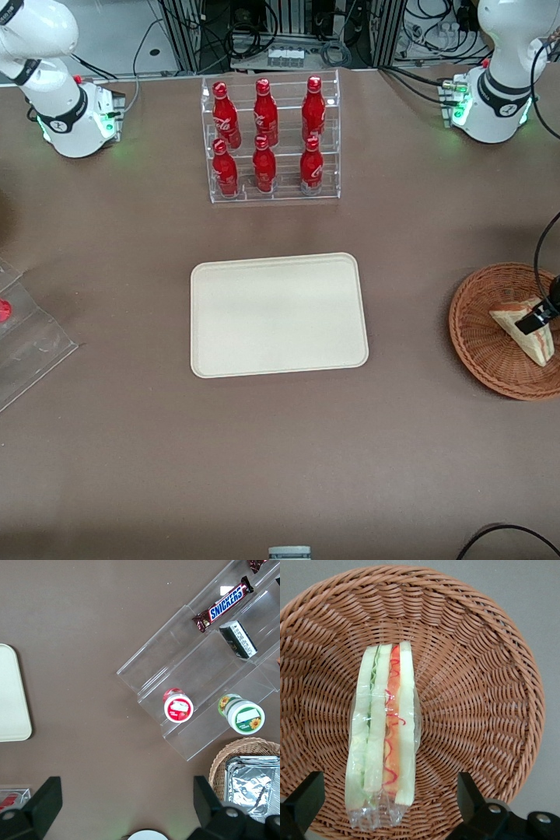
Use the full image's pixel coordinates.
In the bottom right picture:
Which of the two, the basket located at (483, 676) or the wrapped sandwich located at (384, 735), is further from the camera?

The basket

Who's closer to the camera, the spot at (422, 579) or the spot at (406, 767)?

The spot at (406, 767)

How far is the basket located at (483, 676) to the spot at (375, 679) in mm? A rough figure will do.

About 127 millimeters

Where along the depth axis is the spot at (281, 762), counting from the camera in mm? A rough figure will do.

About 234 millimeters

is the spot at (317, 827) closer than 500 millimeters to the camera

Yes

The spot at (375, 679) or the spot at (540, 655), farther from camera?

The spot at (540, 655)

